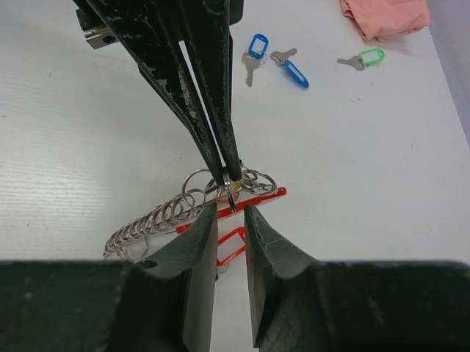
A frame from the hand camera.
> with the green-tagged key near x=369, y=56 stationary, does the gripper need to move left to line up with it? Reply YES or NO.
NO.
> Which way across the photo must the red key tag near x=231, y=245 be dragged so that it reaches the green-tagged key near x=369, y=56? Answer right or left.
Right.
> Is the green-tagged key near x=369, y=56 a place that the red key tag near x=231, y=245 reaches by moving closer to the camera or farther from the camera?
Farther.
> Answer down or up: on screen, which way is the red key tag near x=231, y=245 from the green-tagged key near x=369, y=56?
Down.
